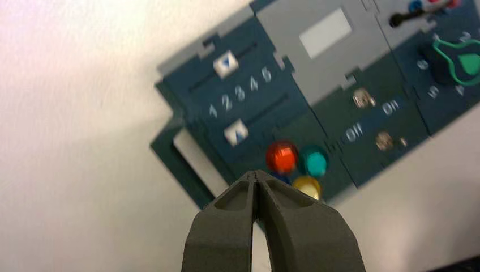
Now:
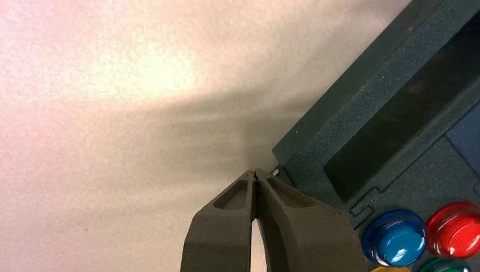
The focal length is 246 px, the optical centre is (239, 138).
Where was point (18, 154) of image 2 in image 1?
[79, 36]
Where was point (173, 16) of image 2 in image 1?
out of view
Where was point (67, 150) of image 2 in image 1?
[108, 32]
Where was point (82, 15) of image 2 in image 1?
out of view
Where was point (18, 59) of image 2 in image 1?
out of view
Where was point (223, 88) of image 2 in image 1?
out of view
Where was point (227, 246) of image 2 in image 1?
on the gripper
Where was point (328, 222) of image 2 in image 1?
on the gripper
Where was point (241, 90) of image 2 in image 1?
out of view
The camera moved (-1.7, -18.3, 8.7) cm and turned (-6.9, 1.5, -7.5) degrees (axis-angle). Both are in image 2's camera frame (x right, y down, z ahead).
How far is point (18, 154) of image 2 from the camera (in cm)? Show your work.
In image 1: (79, 36)
Lens distortion: small
Corrected for the turn = (79, 36) rotated by (6.9, -1.5, 7.5) degrees = (77, -26)
Shift in y = -26 - 154 = -180 px
Pixels from centre = -26 - 138 = -164 px
Depth = (focal length * move down - pixels from centre * move ahead) / shift = (246 * (-18.3) - (-164) * 8.7) / (-180) = (-4501.8 - (-1426.8)) / (-180) = -3075 / (-180) = 17.1 cm
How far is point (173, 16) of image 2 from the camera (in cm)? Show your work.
In image 1: out of view, so can't triangulate
Estimated depth: about 15.5 cm
